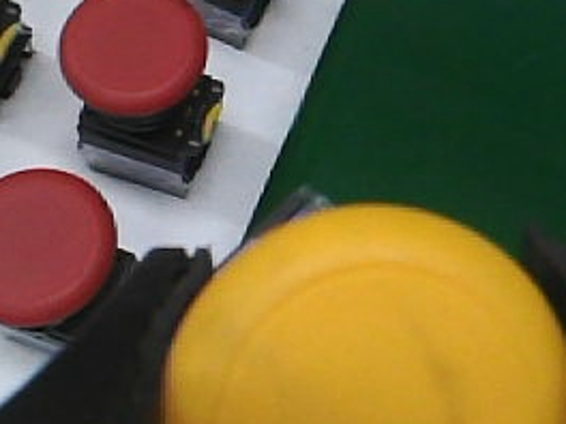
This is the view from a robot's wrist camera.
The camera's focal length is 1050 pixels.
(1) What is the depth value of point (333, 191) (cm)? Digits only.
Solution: 27.0
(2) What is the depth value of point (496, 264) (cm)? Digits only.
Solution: 10.1
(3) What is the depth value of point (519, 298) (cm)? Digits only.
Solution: 10.0
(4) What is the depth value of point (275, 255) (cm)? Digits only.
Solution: 10.1
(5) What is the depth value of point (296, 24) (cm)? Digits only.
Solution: 36.0
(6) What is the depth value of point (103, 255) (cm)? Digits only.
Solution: 25.9
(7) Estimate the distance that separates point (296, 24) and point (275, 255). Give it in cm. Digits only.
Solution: 26.8
